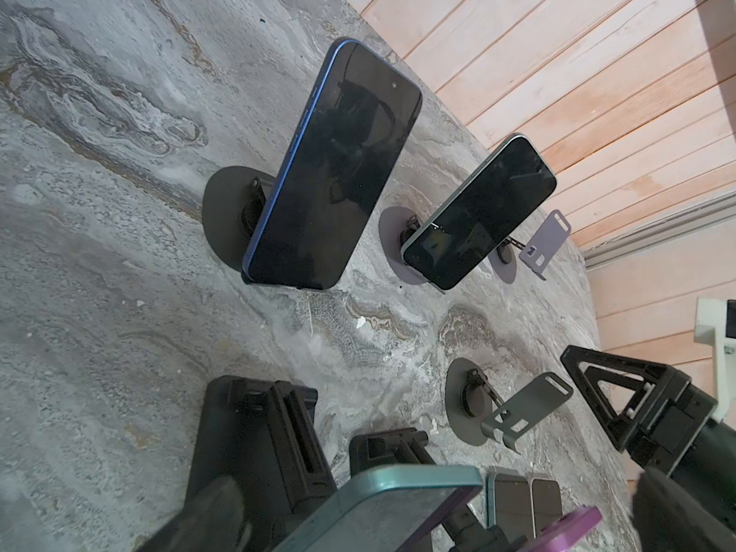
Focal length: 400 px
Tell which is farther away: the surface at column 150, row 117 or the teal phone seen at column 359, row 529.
the surface at column 150, row 117
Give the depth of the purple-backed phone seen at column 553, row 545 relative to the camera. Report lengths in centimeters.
18.4 cm
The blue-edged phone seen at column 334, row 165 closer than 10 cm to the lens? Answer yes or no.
no
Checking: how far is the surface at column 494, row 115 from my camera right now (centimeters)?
58.8 cm
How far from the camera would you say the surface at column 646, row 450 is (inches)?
9.0 in
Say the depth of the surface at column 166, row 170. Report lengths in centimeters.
27.8 cm
